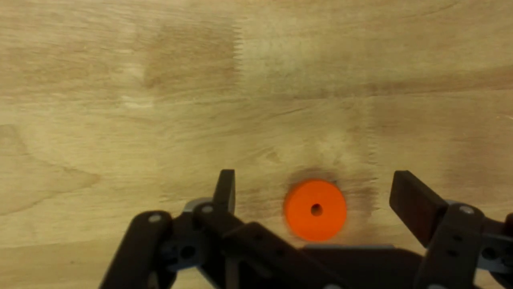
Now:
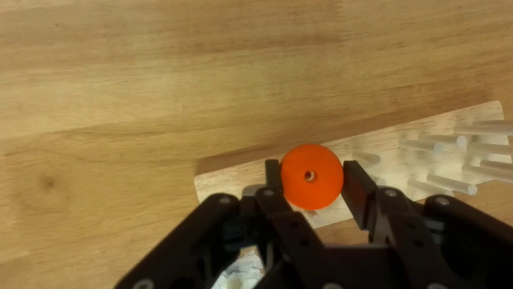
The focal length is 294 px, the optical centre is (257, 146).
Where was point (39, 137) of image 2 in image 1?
out of view
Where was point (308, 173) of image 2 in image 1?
moved
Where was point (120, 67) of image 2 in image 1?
out of view
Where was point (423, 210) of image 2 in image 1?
on the gripper
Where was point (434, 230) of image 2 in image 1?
on the gripper
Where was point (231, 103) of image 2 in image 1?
out of view
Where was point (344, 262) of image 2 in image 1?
on the gripper
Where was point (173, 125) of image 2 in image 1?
out of view
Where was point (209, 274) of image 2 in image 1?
on the gripper
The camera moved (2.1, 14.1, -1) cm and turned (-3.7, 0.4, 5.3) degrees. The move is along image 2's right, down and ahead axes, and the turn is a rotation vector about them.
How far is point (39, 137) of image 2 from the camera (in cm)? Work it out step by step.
Match in image 1: out of view, so can't triangulate
Depth by eye ~ 18.6 cm
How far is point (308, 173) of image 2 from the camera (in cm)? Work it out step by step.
Match in image 1: it moved, so can't triangulate
Depth by eye ~ 16.4 cm
